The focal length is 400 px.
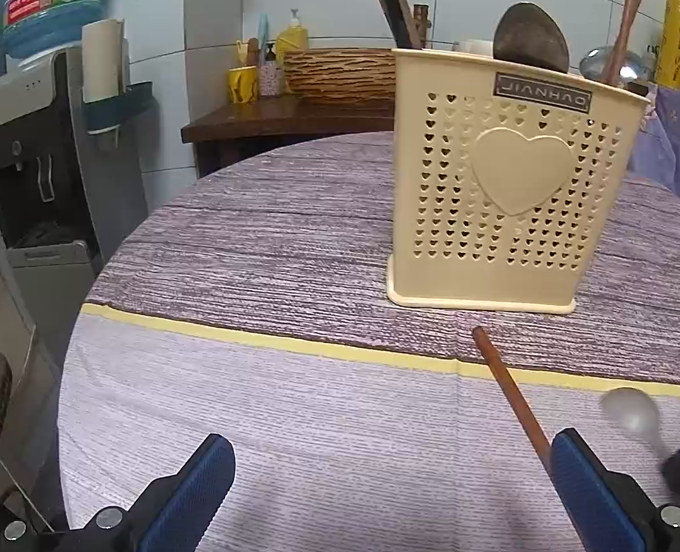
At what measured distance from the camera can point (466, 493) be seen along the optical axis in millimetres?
141

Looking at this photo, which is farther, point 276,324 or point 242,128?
point 242,128

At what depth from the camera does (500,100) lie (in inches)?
6.58

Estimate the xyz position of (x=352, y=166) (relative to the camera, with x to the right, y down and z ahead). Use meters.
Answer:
(0.013, -0.133, 0.470)

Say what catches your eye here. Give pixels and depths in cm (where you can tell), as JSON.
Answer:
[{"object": "dark ladle", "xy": [532, 35], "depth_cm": 14.8}, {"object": "single brown chopstick", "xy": [520, 412], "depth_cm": 17.0}, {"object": "pale yellow band", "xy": [262, 340]}, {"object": "round table", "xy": [275, 251], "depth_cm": 30.9}, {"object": "utensil holder", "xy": [510, 180], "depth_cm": 19.0}]

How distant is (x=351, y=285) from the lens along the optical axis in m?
0.267

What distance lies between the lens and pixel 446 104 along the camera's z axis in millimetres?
173

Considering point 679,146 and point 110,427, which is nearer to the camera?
point 110,427

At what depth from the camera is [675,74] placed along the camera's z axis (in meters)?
0.746

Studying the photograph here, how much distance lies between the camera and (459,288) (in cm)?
23.9

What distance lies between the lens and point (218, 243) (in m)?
0.323

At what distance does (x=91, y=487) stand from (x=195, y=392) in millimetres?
78

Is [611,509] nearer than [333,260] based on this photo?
Yes

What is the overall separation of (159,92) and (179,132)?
0.389 feet

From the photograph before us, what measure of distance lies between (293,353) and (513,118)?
0.171 metres

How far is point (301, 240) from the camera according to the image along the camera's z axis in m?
0.319

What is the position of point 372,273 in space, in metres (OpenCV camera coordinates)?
(0.023, -0.002, 0.280)

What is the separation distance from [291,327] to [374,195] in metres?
0.209
